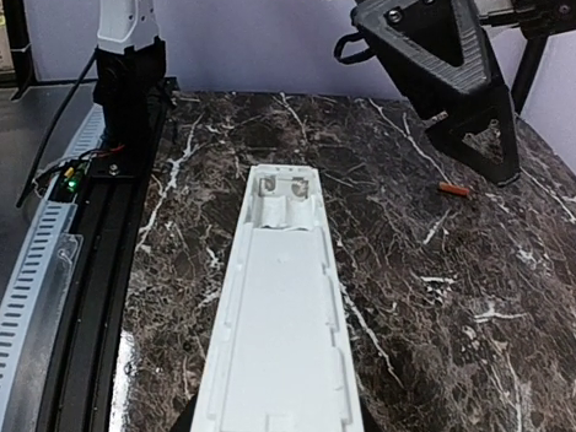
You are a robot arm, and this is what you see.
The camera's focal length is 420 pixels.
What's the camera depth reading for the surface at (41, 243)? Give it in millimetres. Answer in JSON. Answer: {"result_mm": 400}
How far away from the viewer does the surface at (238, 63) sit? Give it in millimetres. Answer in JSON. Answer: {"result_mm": 711}
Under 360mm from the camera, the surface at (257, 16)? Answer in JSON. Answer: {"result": false}
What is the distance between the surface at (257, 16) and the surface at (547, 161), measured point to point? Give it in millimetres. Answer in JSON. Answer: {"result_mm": 572}
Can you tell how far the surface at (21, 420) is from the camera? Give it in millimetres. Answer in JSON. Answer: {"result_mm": 262}
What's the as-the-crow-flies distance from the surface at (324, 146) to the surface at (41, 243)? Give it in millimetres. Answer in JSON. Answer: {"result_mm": 398}
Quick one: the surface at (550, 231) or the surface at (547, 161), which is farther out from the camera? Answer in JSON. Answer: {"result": "surface at (547, 161)"}
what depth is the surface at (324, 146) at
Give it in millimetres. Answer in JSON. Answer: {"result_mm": 599}
